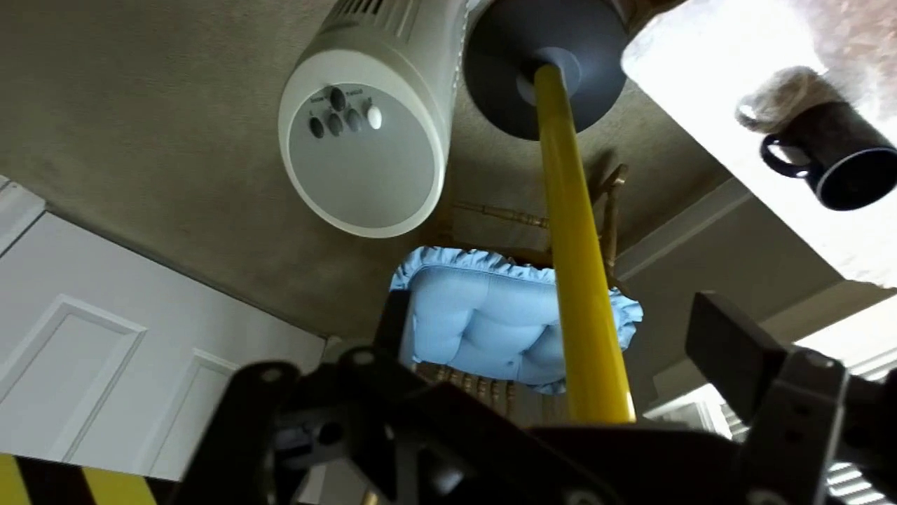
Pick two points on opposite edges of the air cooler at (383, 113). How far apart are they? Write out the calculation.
Physical span: about 14.4 cm
Opposite edges: (281, 99), (451, 123)
Span in pixels = sqrt((451 - 281)^2 + (123 - 99)^2) = 172 px
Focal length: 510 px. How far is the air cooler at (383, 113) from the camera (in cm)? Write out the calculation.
Depth = focal length * physical span / span in pixels = 510 * 14.4 / 172 = 42.7 cm
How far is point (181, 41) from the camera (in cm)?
114.7
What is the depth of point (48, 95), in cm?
125.6
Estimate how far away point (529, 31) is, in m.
1.026
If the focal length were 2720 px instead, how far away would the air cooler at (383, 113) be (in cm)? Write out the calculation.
Depth = focal length * physical span / span in pixels = 2720 * 14.4 / 172 = 227.7 cm
